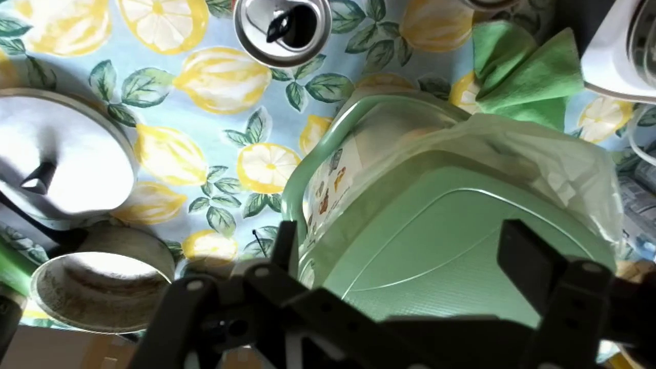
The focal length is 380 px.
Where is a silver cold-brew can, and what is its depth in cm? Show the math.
Location: (281, 26)
Edge pixels: (236, 34), (329, 34)
Size in the image = 329 − 236 = 93 px
Actual size ≈ 8.7 cm
Distance from the camera = focal length × actual size / size in the image = 380 × 8.7 / 93 = 35.5 cm
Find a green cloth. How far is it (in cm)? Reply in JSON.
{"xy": [529, 77], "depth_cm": 37.6}
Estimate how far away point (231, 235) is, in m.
0.510
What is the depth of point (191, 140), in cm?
41.2
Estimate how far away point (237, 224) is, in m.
0.498
